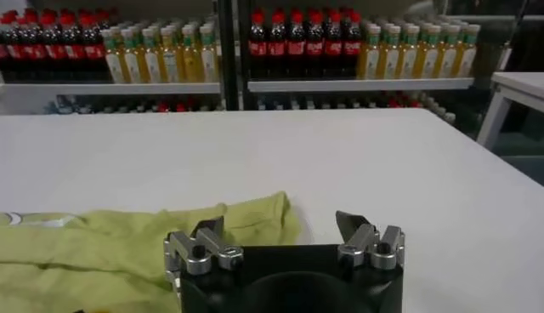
farther of the spot at pixel [77, 235] and the spot at pixel [292, 38]: the spot at pixel [292, 38]
nearest to cam (the spot at pixel [258, 85]|the spot at pixel [48, 107]): the spot at pixel [258, 85]
the spot at pixel [421, 45] range from camera: 1039mm
foreground pick, the spot at pixel [58, 170] vs the spot at pixel [444, 32]: the spot at pixel [58, 170]
the spot at pixel [292, 38] → the spot at pixel [77, 235] length: 937mm
